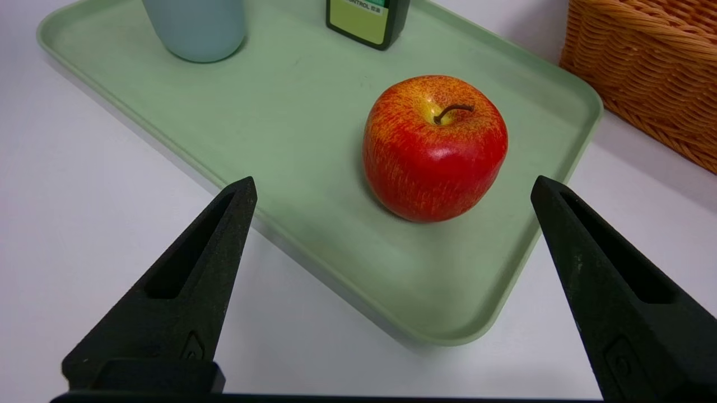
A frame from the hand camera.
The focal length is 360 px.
How much jaw opening does the red apple require in centimetres? Leave out the unit. 7.2
Of the two, the red apple and the black pump bottle, which is closest to the camera? red apple
